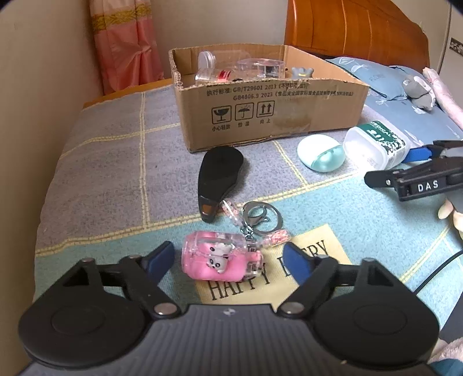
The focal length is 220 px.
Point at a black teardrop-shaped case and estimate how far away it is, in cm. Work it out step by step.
Location: (220, 166)
Edge pixels: (198, 177), (232, 189)
Apparent span = sqrt((232 - 198)^2 + (189 - 177)^2) = 36 px
Physical span: about 3.2 cm
Distance = focal length * physical span / apparent span = 220 * 3.2 / 36 = 19.6 cm
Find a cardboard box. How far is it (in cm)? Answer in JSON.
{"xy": [282, 107], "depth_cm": 21.5}
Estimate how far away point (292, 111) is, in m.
0.223
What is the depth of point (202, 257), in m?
0.135
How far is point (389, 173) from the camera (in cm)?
16.9
